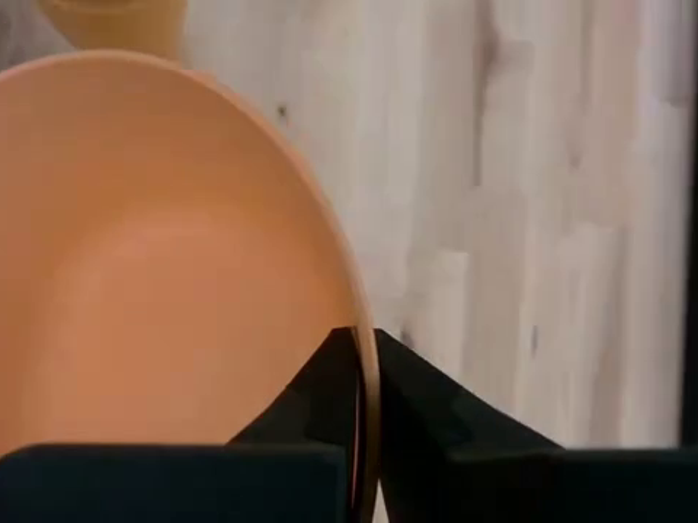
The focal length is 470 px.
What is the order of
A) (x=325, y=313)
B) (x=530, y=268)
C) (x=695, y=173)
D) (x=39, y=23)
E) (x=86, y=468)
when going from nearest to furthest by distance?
1. (x=86, y=468)
2. (x=325, y=313)
3. (x=39, y=23)
4. (x=530, y=268)
5. (x=695, y=173)

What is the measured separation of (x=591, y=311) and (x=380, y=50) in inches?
9.46

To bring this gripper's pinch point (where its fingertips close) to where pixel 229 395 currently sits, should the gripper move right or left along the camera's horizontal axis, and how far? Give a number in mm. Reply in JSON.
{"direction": "left", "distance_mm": 40}

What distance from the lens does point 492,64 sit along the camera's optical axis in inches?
13.58

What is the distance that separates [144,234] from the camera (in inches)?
6.11

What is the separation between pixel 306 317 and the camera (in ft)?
0.455

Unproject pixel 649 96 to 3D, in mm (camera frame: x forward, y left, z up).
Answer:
(382, -232, 128)

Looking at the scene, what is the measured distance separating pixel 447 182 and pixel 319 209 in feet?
0.816

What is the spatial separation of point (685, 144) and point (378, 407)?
0.416 m

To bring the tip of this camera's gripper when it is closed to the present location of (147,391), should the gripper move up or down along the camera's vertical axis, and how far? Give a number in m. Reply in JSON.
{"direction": "down", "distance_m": 0.024}

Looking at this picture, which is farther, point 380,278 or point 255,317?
point 380,278

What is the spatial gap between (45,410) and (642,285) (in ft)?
1.285

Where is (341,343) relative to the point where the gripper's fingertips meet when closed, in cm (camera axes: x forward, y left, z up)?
(-1.5, 0.4, 0.3)

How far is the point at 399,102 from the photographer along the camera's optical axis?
1.061ft

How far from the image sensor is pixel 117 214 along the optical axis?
0.153 meters

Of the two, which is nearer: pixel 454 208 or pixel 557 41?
pixel 454 208

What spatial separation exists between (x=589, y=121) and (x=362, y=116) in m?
0.178

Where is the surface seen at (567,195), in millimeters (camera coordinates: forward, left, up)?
(356, -159, 48)

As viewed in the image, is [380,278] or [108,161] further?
[380,278]

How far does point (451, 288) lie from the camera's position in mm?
326

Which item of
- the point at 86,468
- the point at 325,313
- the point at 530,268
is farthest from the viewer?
the point at 530,268

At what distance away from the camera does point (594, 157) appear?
1.195 ft

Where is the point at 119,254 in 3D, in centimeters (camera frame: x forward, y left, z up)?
(15.7, 7.9, 0.2)

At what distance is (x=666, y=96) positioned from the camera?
386 mm

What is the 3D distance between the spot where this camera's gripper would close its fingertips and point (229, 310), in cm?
5.5

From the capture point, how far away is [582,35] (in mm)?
368

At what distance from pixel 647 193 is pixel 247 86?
1.013 ft
